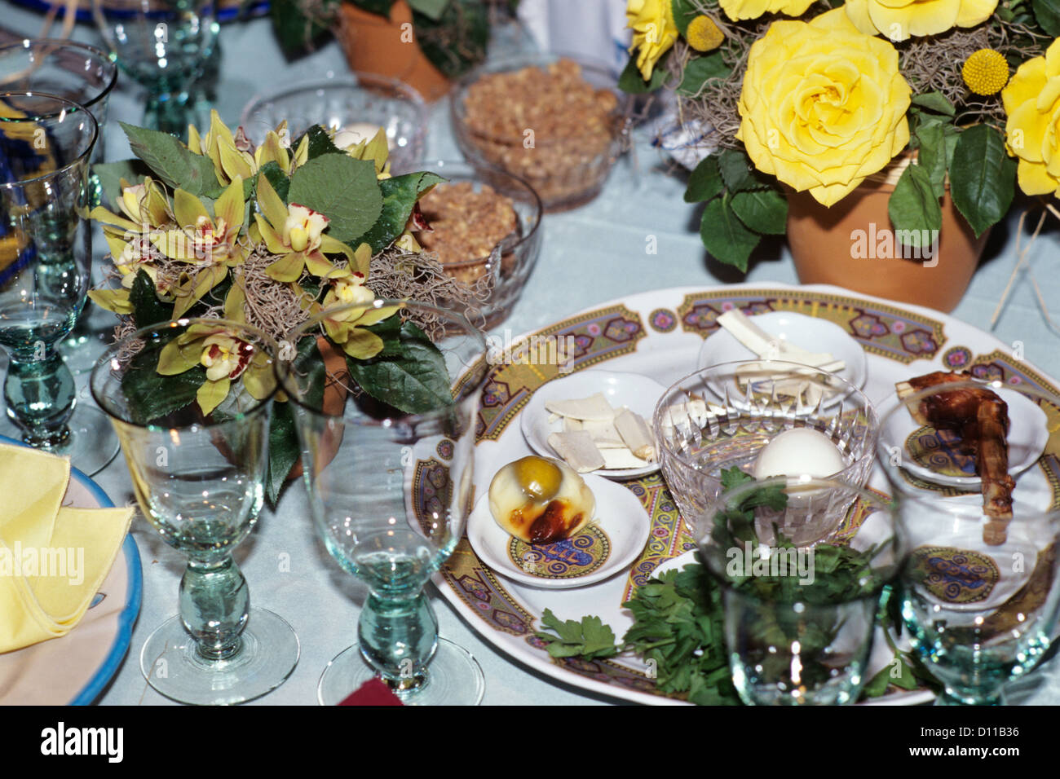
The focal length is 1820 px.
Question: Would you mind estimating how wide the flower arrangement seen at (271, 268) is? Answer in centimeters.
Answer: 19.6

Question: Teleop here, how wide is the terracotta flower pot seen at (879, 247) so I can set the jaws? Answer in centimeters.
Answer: 11.3

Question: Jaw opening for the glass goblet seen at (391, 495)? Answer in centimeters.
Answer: 7.3

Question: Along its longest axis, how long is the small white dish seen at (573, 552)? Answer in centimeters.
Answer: 8.8

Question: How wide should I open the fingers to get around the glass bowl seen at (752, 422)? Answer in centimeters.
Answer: 11.8

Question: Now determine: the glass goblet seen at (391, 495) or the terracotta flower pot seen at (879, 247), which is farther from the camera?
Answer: terracotta flower pot

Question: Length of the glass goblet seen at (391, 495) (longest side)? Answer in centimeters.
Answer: 18.5

